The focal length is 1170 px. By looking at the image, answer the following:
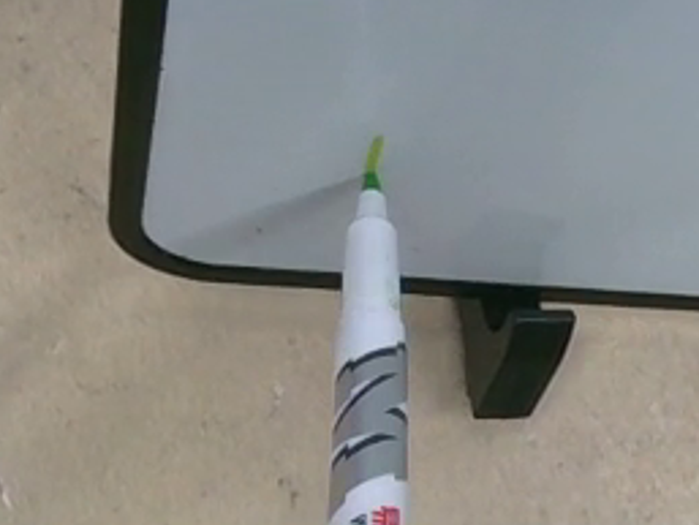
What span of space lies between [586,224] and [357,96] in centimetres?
5.8

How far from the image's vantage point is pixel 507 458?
0.250 m

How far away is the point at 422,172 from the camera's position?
19.0 centimetres

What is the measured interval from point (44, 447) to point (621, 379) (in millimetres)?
124

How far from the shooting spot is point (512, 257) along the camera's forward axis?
21.8 cm

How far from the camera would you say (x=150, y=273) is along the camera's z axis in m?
0.239

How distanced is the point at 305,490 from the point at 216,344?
0.115 feet

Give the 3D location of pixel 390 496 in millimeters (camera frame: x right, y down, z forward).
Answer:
(5, 28, 138)

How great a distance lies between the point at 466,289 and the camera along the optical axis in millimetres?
232

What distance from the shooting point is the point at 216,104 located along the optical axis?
17.1 cm

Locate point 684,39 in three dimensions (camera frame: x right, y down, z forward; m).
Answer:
(0.047, -0.031, 0.162)

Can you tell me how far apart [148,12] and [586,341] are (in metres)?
0.139

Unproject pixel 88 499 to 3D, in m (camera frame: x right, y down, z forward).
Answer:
(-0.051, 0.047, 0.230)

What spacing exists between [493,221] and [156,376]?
7.6cm

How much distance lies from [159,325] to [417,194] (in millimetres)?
68

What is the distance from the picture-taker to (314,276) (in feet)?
0.734

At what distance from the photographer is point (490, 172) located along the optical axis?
0.191 meters

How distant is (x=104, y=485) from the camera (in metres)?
0.231
